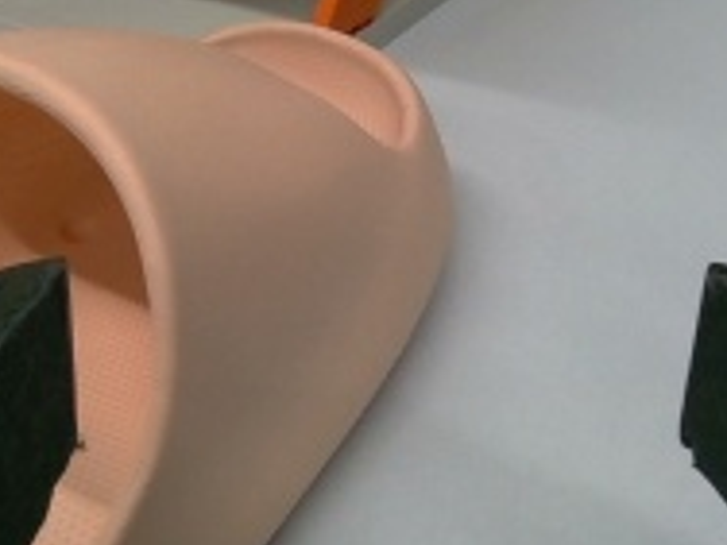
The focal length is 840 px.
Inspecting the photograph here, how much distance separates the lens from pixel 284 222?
0.15 metres

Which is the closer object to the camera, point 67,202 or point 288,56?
point 67,202

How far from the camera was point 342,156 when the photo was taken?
0.17 meters

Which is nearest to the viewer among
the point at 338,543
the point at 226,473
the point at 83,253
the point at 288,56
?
the point at 226,473

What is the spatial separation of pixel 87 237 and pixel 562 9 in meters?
0.23

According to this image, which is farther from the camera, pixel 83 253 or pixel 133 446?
pixel 83 253

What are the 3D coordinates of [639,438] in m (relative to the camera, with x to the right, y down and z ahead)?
(0.056, 0.034, 0.179)

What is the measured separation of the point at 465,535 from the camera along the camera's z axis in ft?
0.53

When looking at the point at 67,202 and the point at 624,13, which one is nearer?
the point at 67,202

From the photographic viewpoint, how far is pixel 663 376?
0.19m

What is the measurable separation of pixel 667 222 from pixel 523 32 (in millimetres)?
126

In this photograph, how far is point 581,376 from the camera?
19.2 centimetres

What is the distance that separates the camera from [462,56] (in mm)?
316

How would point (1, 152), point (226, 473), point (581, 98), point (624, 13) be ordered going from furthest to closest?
1. point (624, 13)
2. point (581, 98)
3. point (1, 152)
4. point (226, 473)

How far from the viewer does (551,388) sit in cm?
19.0

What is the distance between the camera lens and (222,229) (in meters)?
0.13

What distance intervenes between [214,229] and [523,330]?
3.80 inches

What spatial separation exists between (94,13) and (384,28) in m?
0.12

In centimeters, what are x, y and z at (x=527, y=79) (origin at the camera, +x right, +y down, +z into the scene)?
(5.7, -6.9, 30.1)

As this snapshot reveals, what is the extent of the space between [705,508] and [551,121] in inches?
5.77

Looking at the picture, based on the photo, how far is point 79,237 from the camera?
0.21 m

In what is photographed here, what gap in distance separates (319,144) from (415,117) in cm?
4.8

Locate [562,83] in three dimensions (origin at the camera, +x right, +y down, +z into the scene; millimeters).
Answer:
(69, -67, 299)
